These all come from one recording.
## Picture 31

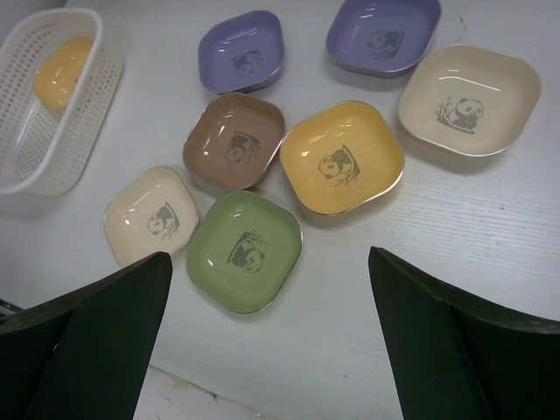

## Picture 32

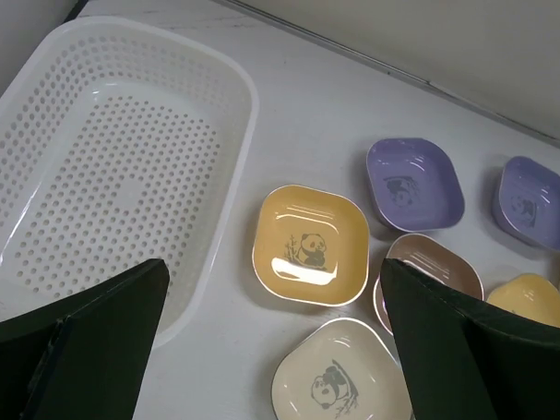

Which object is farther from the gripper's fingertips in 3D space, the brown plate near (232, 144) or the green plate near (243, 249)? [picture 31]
The brown plate
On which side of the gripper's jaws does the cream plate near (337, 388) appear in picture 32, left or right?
Right
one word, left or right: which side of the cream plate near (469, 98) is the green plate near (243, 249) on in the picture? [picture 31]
Left
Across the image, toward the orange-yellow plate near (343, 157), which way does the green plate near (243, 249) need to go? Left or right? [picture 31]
Right
